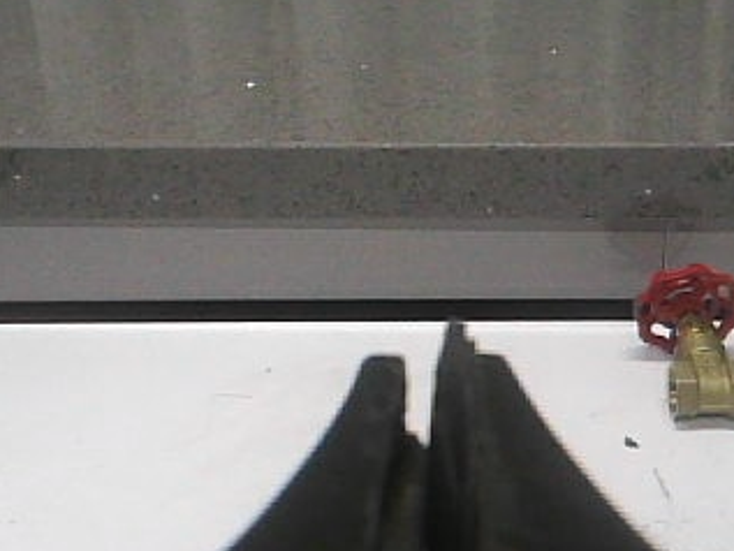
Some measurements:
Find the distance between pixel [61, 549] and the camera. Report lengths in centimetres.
43.3
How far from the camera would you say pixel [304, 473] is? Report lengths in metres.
0.098
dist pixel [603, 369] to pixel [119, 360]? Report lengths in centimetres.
23.1
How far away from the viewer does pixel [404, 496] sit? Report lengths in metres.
0.100
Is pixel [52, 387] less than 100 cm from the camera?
yes
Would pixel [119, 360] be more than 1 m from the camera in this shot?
no
